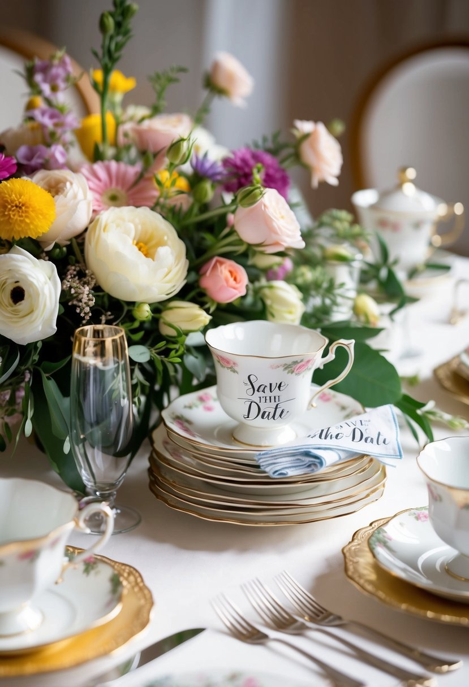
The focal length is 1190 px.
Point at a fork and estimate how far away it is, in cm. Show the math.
Pixel: (335, 620)
Edges: (275, 579), (455, 669)
Apparent size = √((455 − 275)² + (669 − 579)²) = 201 px
Physical size ≈ 13.4 cm
Depth = focal length × physical size ÷ apparent size = 1190 × 13.4 ÷ 201 = 79.3 cm
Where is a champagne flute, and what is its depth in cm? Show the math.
Pixel: (103, 417)
Edges: (97, 324), (113, 533)
Apparent size = √((113 − 97)² + (533 − 324)²) = 210 px
Physical size ≈ 15.1 cm
Depth = focal length × physical size ÷ apparent size = 1190 × 15.1 ÷ 210 = 85.6 cm
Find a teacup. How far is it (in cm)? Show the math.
Pixel: (268, 376)
Edges: (235, 438), (296, 325)
Apparent size = √((296 − 235)² + (438 − 325)²) = 128 px
Physical size ≈ 10.1 cm
Depth = focal length × physical size ÷ apparent size = 1190 × 10.1 ÷ 128 = 93.9 cm
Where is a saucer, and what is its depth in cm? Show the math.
Pixel: (220, 426)
Edges: (165, 425), (363, 410)
Apparent size = √((363 − 165)² + (425 − 410)²) = 199 px
Physical size ≈ 16.5 cm
Depth = focal length × physical size ÷ apparent size = 1190 × 16.5 ÷ 199 = 98.7 cm
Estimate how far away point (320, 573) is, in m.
0.855
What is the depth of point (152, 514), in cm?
92.6
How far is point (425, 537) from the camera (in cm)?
86.1
